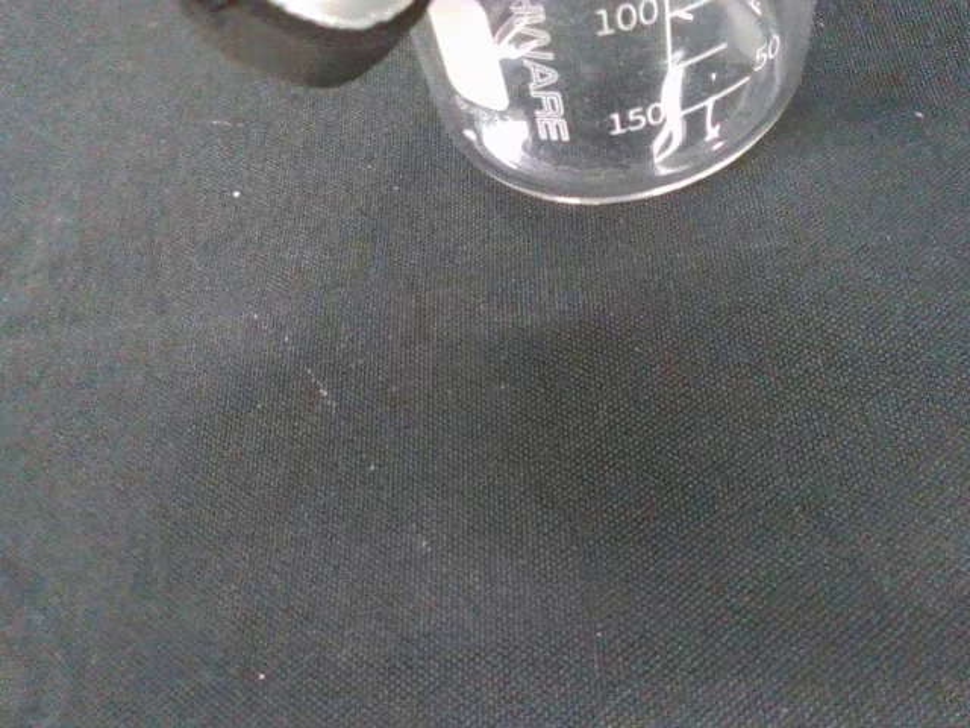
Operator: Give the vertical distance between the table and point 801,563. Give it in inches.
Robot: 0 inches
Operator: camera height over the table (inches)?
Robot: 5 inches
